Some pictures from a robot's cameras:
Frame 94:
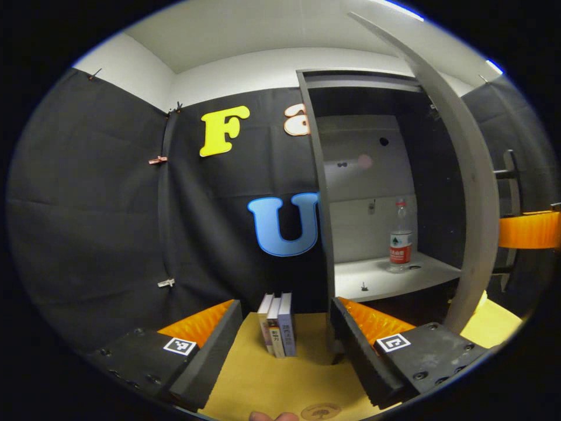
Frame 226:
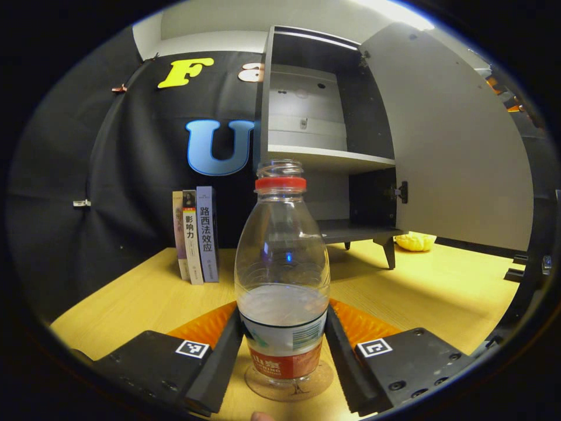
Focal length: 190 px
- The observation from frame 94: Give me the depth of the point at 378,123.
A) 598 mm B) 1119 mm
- A
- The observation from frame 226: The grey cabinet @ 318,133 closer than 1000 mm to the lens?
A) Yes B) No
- A
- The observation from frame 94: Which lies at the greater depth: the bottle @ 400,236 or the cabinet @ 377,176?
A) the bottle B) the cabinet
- B
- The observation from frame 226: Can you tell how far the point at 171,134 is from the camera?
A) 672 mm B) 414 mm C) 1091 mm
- A
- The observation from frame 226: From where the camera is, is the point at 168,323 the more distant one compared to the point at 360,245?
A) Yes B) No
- B
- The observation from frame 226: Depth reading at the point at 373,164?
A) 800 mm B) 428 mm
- B
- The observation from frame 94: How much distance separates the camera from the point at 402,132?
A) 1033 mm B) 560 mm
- B
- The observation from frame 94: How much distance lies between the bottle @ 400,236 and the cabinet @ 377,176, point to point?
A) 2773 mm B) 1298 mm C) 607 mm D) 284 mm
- D
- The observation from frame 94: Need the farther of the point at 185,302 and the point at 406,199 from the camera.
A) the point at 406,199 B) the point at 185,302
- B
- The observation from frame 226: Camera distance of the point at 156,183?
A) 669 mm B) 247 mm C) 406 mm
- A
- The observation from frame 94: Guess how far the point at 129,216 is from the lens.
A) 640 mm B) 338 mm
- A
